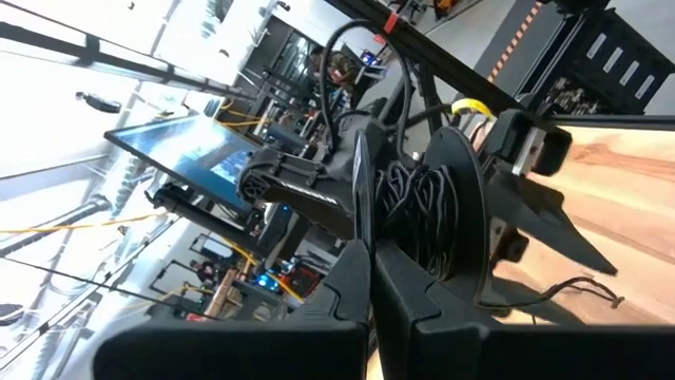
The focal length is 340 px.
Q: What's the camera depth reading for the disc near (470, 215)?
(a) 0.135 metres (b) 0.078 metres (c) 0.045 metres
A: (a) 0.135 metres
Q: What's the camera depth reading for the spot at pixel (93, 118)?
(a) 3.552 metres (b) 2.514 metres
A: (a) 3.552 metres
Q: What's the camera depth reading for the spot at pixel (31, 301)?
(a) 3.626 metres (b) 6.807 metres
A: (a) 3.626 metres
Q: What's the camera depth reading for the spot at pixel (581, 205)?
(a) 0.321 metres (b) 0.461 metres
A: (b) 0.461 metres
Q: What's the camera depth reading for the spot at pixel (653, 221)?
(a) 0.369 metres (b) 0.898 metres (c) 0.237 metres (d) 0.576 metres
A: (a) 0.369 metres
